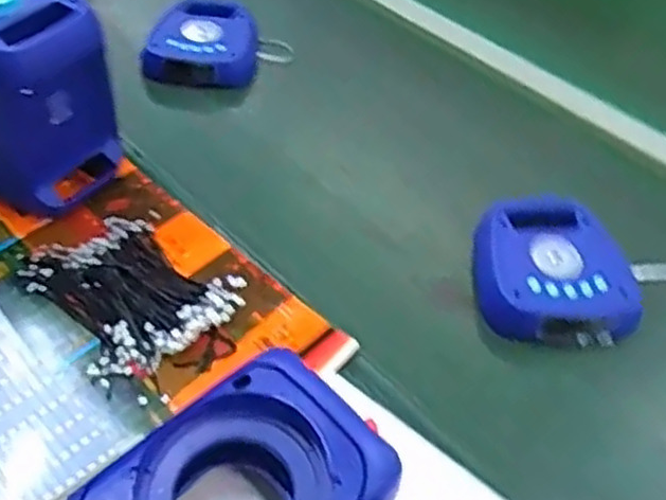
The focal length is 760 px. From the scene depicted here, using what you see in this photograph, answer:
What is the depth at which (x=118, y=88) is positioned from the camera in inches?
39.10

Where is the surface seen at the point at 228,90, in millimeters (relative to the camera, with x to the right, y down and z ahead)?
(-149, -226, 1050)

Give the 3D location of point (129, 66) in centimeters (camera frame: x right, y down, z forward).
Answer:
(-27.7, -25.0, 100.2)

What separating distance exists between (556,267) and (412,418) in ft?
0.746

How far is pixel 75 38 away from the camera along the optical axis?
70.2cm

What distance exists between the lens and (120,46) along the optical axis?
1003 mm

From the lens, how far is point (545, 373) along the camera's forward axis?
783mm

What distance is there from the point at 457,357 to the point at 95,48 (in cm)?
47.4

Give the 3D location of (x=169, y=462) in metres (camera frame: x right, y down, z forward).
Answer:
(-0.129, 0.164, 0.605)

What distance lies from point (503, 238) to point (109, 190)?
0.444 m

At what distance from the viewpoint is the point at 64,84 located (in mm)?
746

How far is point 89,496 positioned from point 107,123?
426 millimetres

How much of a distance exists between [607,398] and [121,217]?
0.540 meters

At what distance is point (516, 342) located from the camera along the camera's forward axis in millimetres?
796

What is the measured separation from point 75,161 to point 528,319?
53.0cm

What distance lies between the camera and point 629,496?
2.420 ft

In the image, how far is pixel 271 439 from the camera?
24.42 inches

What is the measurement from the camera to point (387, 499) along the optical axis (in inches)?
23.90
